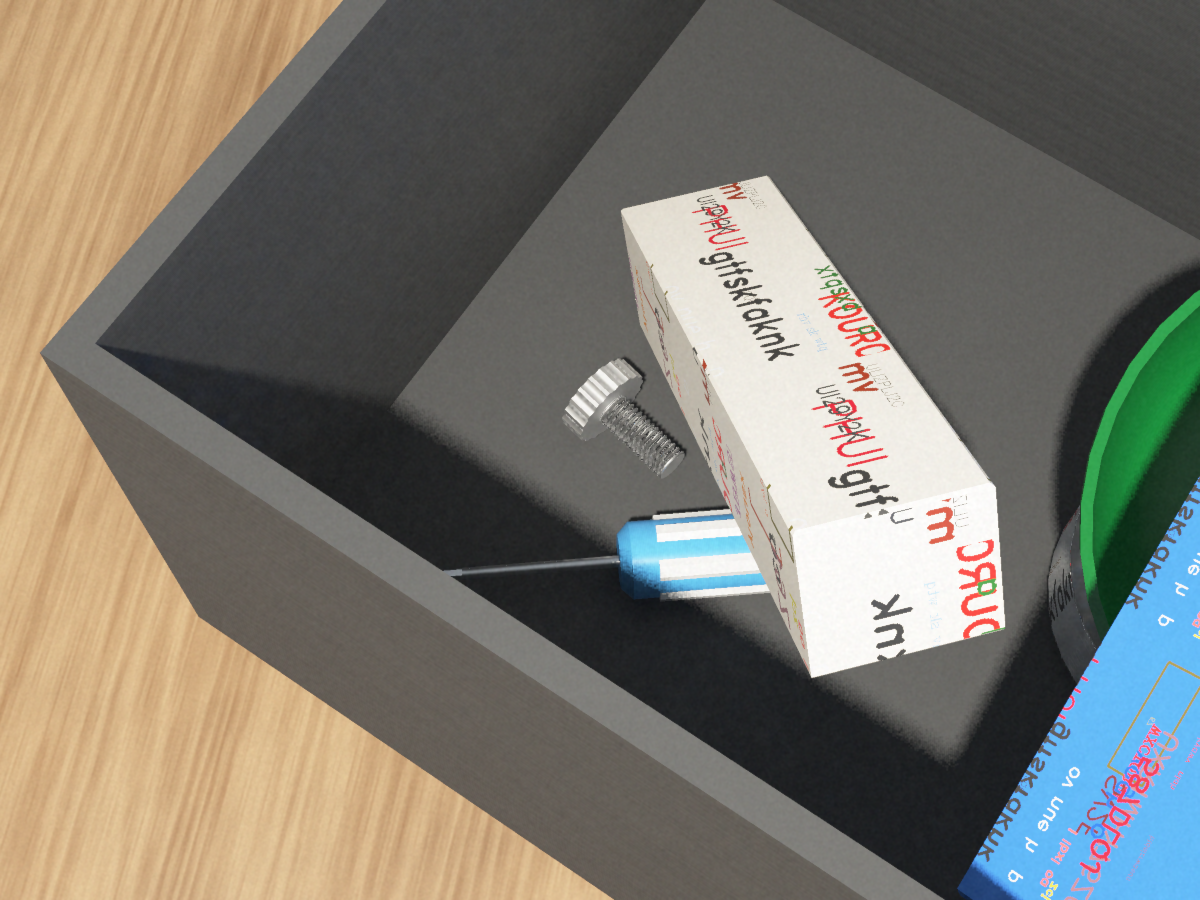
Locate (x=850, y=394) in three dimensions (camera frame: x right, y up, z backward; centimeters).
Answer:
(5.6, 1.2, -43.6)

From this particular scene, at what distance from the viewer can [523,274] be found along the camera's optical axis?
567 mm

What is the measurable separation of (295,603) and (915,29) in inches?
10.39

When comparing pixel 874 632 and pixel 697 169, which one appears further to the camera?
pixel 697 169

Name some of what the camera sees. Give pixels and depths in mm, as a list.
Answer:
- bolt [620,416]: 533 mm
- screwdriver [662,559]: 513 mm

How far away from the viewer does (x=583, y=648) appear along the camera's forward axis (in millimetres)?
526

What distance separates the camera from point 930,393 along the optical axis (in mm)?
554

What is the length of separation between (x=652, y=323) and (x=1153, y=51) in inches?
5.90

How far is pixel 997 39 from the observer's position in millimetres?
553

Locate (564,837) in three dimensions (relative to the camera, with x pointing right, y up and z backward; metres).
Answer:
(-0.008, -0.093, -0.471)

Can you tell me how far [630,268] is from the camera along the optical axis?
568mm

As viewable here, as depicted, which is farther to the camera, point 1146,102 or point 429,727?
point 1146,102

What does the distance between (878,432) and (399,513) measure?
0.166 metres

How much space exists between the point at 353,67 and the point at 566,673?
0.456 feet

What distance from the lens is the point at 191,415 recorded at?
14.51 inches

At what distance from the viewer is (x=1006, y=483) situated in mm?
545

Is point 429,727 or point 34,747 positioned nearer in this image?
point 429,727

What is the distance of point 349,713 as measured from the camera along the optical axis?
1.680ft
